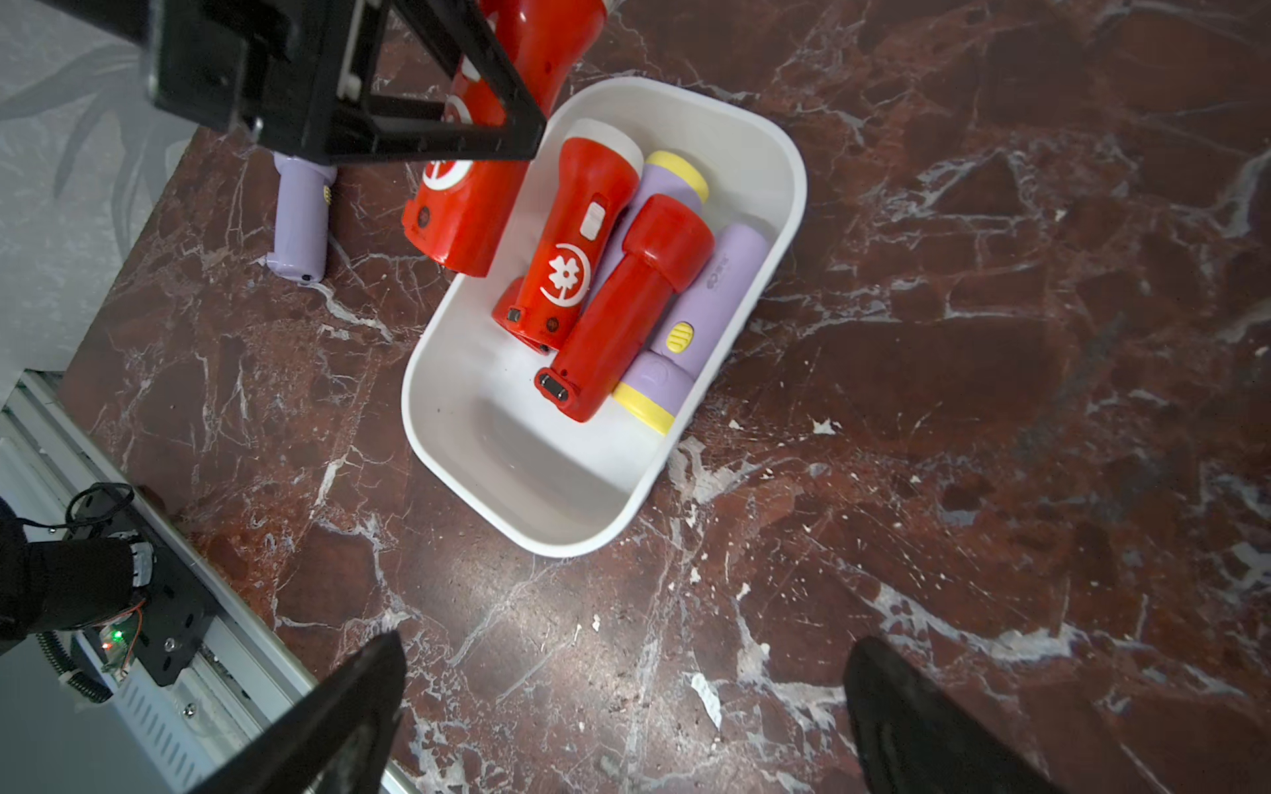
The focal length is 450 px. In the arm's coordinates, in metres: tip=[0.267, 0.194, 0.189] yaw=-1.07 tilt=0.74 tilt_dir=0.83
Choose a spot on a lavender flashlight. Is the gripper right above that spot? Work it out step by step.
Lavender flashlight: pixel (655, 387)
Spot straight below the gripper: (711, 564)
Error right in the image ~ -0.022 m
Error up in the image ~ 0.089 m
Image right, in the arm's axes = (cos(yaw), sin(yaw)) = (cos(-1.07), sin(-1.07)) = (0.480, -0.877)
Image up, in the arm's axes = (-sin(yaw), cos(yaw)) = (0.877, 0.480)
Move = error right * image right + error up * image up = -0.022 * (0.480, -0.877) + 0.089 * (0.877, 0.480) = (0.067, 0.062) m
New position = tip + move = (0.267, 0.194) + (0.067, 0.062) = (0.334, 0.256) m
Length of the move = sqrt(0.067**2 + 0.062**2) = 0.091 m
Lined up (within 0.02 m)? 0.091 >= 0.02, so no
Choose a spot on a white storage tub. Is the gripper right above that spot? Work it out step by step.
White storage tub: pixel (553, 478)
Spot straight below the gripper: (711, 564)
Error right in the image ~ -0.101 m
Error up in the image ~ 0.049 m
Image right, in the arm's axes = (cos(yaw), sin(yaw)) = (cos(-1.07), sin(-1.07)) = (0.480, -0.877)
Image up, in the arm's axes = (-sin(yaw), cos(yaw)) = (0.877, 0.480)
Move = error right * image right + error up * image up = -0.101 * (0.480, -0.877) + 0.049 * (0.877, 0.480) = (-0.006, 0.112) m
New position = tip + move = (0.267, 0.194) + (-0.006, 0.112) = (0.261, 0.306) m
Length of the move = sqrt((-0.006)**2 + 0.112**2) = 0.112 m
Lined up (within 0.02 m)? 0.112 >= 0.02, so no
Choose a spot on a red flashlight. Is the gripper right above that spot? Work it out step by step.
Red flashlight: pixel (668, 243)
Spot straight below the gripper: (711, 564)
Error right in the image ~ -0.009 m
Error up in the image ~ 0.157 m
Image right, in the arm's axes = (cos(yaw), sin(yaw)) = (cos(-1.07), sin(-1.07)) = (0.480, -0.877)
Image up, in the arm's axes = (-sin(yaw), cos(yaw)) = (0.877, 0.480)
Move = error right * image right + error up * image up = -0.009 * (0.480, -0.877) + 0.157 * (0.877, 0.480) = (0.133, 0.083) m
New position = tip + move = (0.267, 0.194) + (0.133, 0.083) = (0.400, 0.277) m
Length of the move = sqrt(0.133**2 + 0.083**2) = 0.157 m
Lined up (within 0.02 m)? 0.157 >= 0.02, so no
